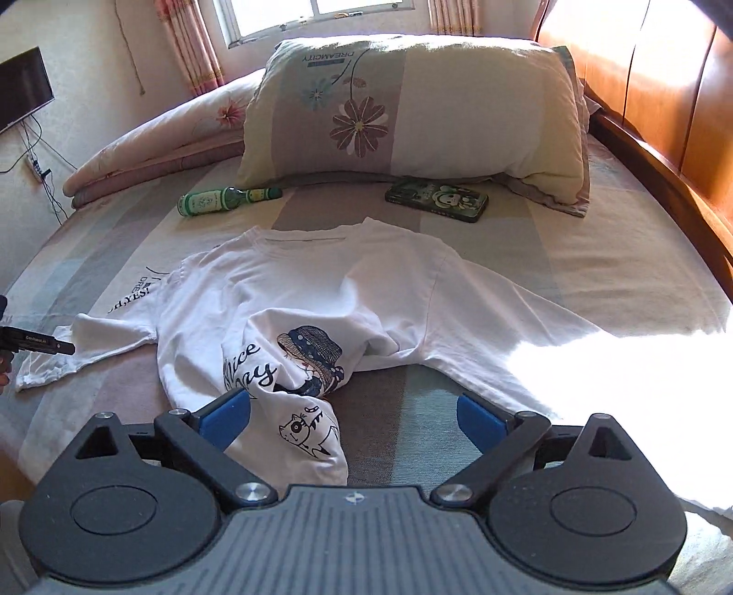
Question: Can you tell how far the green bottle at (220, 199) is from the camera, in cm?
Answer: 62.3 centimetres

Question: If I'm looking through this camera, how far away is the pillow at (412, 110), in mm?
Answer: 475 millimetres

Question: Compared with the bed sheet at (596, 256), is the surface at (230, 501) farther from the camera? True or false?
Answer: False

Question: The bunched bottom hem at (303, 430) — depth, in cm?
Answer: 24.1 centimetres

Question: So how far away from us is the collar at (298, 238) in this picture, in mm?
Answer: 502 millimetres

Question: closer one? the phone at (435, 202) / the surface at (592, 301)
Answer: The surface at (592, 301)

